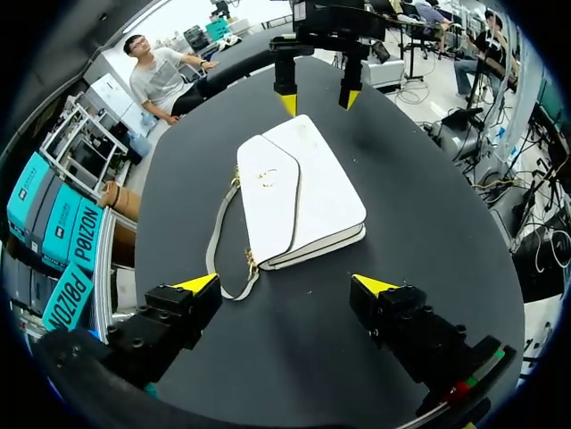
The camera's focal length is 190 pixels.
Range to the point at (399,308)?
0.060 meters
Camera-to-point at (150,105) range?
1.044 meters
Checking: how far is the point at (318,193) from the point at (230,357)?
0.254 meters
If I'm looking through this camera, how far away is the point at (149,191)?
0.451 meters
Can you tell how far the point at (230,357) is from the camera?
0.202 meters
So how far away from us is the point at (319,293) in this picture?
0.210 meters
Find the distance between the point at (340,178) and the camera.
0.201 meters
